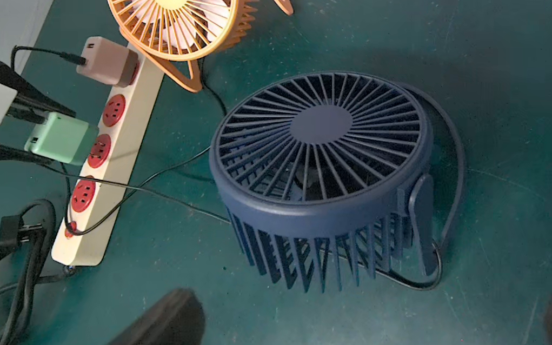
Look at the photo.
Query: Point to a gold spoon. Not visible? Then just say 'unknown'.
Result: unknown
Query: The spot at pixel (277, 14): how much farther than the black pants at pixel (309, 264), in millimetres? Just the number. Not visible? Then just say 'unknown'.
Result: unknown
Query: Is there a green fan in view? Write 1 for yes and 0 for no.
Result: 0
